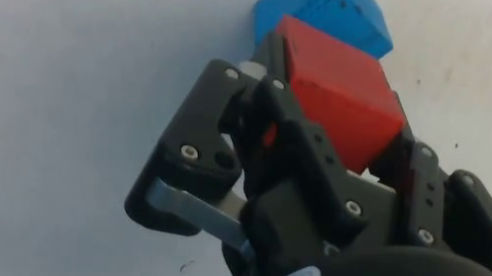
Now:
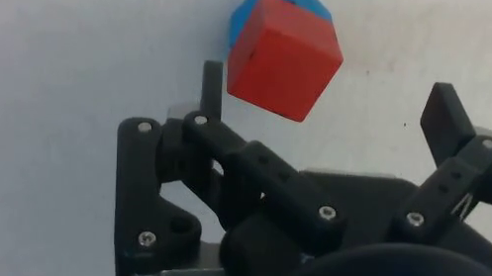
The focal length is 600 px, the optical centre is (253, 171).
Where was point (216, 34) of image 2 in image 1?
[233, 27]
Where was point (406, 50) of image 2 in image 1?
[467, 58]
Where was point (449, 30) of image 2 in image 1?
out of view
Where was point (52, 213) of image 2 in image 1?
[24, 233]
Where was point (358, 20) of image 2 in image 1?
[413, 17]
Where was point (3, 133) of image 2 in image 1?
out of view
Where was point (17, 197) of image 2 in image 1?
out of view
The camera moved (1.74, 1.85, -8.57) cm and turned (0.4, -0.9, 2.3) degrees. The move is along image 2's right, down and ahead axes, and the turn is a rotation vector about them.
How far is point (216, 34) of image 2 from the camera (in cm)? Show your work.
Match in image 1: (233, 27)
Lens distortion: small
Without the rotation = (233, 27) rotated by (-0.4, 0.9, -2.3) degrees = (237, 32)
Disparity in x = 237 − 216 = 21 px
Pixels from centre = 237 − 253 = -16 px
Depth = (focal length × move right − pixels from centre × move ahead) ÷ disparity = (600 × 1.74 − (-16) × (-8.57)) ÷ 21 = (1044 − 137.12) ÷ 21 = 906.88 ÷ 21 = 43.2 cm
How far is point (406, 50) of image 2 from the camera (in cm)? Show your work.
Match in image 1: (467, 58)
Lens distortion: small
Without the rotation = (467, 58) rotated by (-0.4, 0.9, -2.3) degrees = (473, 53)
Disparity in x = 473 − 406 = 67 px
Pixels from centre = 473 − 253 = 220 px
Depth = (focal length × move right − pixels from centre × move ahead) ÷ disparity = (600 × 1.74 − 220 × (-8.57)) ÷ 67 = (1044 − (-1885.4)) ÷ 67 = 2929.4 ÷ 67 = 43.7 cm
